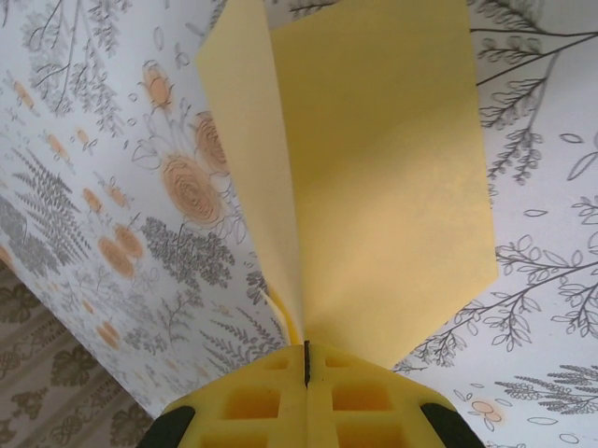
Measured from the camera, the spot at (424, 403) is 6.2 centimetres away.
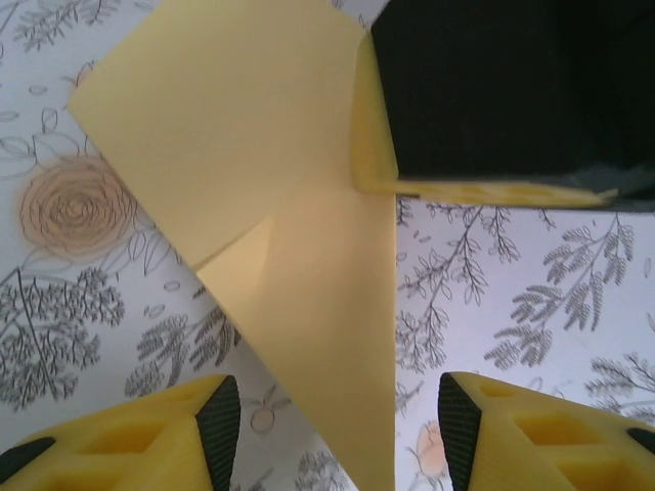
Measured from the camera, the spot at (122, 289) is 14.3 centimetres away.
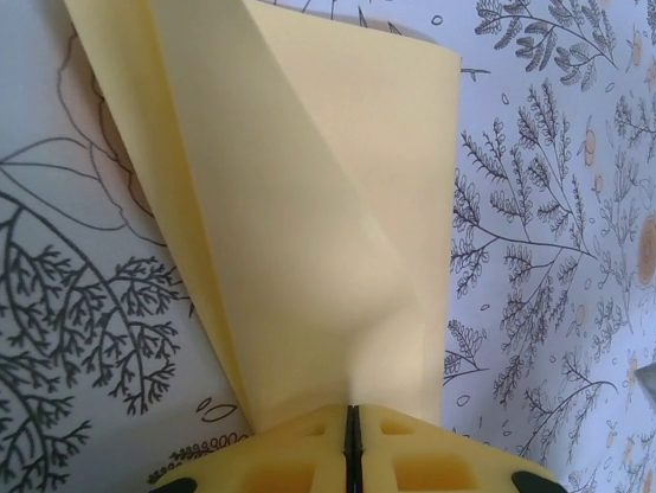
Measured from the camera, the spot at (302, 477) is 6.9 centimetres away.
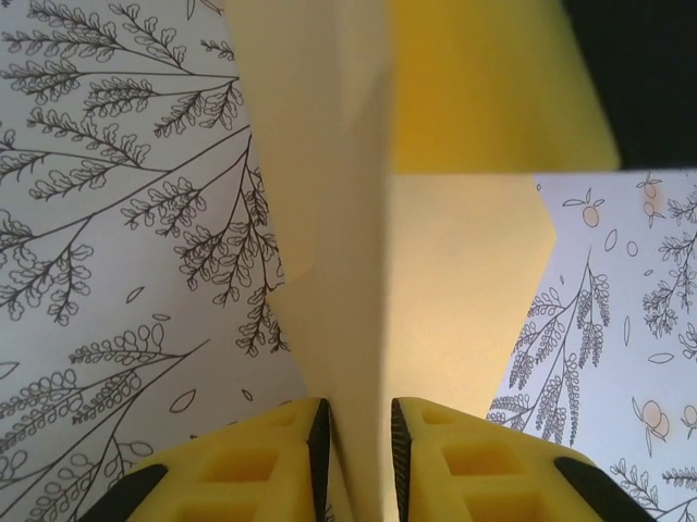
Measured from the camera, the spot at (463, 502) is 5.4 centimetres away.
